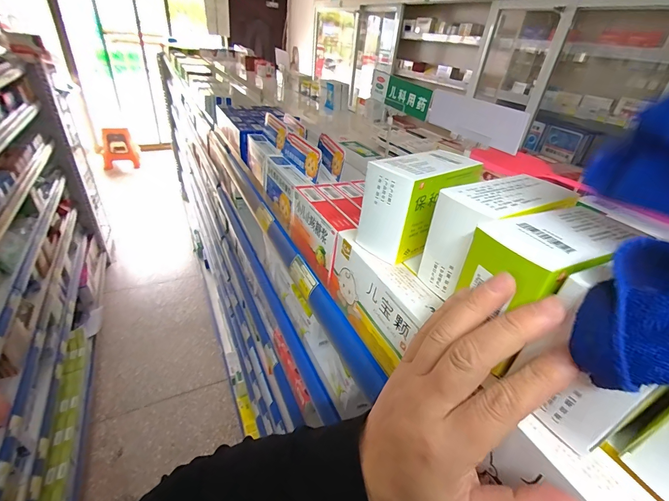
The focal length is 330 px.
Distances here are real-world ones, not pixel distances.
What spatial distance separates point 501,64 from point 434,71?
59.4 centimetres

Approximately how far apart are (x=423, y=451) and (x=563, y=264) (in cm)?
12.9

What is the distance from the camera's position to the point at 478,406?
0.168m

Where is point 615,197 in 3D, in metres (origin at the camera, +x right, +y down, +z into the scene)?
(0.172, -0.033, 0.195)

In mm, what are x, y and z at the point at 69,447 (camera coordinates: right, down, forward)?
(-961, 716, 1215)

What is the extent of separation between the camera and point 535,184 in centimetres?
29.3

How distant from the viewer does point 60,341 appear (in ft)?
4.468

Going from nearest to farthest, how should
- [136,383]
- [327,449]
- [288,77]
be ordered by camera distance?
[327,449]
[136,383]
[288,77]

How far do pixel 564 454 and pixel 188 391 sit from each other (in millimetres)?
1762

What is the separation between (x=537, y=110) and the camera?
1491 mm

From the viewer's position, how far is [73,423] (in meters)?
1.249

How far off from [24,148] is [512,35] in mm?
2298

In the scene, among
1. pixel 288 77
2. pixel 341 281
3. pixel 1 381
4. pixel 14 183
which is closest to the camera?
pixel 341 281

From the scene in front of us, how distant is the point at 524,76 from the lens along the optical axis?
1.635 m

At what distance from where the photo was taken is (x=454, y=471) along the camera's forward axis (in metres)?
0.170

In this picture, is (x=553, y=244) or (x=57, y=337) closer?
(x=553, y=244)

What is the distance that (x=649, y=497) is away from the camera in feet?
0.546

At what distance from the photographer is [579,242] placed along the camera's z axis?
20.3cm

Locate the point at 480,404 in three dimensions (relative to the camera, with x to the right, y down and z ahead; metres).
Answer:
(0.076, 0.080, 0.168)

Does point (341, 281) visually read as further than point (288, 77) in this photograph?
No

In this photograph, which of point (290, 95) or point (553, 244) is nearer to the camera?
point (553, 244)

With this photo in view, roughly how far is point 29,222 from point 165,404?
37.49 inches

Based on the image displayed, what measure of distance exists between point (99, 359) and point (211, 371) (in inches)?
20.33
